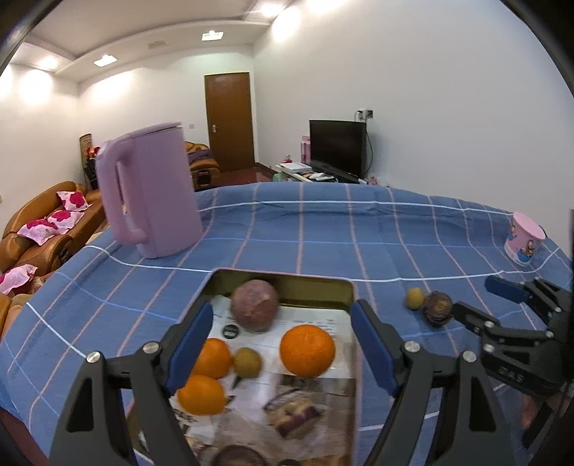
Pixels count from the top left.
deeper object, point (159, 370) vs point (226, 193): point (226, 193)
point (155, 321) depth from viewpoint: 8 inches
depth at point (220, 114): 137 inches
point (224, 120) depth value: 140 inches
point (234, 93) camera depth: 133 inches
